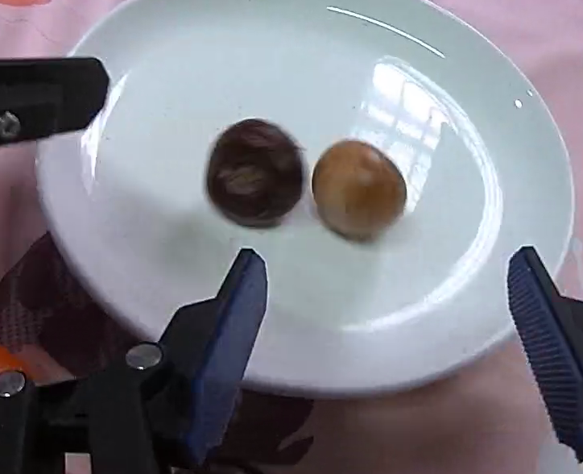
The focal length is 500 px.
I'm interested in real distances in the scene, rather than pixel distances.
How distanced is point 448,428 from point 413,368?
43 millimetres

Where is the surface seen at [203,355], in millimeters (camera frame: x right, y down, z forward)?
(-16, 21, 83)

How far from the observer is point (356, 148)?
0.642 feet

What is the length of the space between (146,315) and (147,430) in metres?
0.101

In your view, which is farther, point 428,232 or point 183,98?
point 183,98

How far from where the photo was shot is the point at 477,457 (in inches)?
6.90

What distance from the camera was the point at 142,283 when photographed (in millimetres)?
188

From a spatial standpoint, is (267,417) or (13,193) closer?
(267,417)

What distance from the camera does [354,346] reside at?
7.40 inches

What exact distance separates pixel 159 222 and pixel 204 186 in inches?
1.07

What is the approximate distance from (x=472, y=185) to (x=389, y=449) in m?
0.137

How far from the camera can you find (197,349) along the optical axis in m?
0.085

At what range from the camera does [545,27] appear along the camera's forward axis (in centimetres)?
32.2

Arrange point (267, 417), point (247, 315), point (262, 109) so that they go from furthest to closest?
point (262, 109)
point (267, 417)
point (247, 315)

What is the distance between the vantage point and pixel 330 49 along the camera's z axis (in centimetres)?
27.6

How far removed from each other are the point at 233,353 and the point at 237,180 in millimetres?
119

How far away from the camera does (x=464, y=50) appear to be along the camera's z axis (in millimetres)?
267

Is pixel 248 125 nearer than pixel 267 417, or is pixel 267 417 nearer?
pixel 267 417

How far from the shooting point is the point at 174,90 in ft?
0.814

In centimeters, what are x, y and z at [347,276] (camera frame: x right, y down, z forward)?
(2.3, 1.7, 20.9)

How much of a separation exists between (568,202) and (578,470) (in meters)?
0.126

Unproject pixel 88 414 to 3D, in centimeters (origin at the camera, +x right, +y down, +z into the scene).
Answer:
(-3.2, 2.9, 7.0)

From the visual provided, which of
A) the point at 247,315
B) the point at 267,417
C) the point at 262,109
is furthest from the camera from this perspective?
the point at 262,109
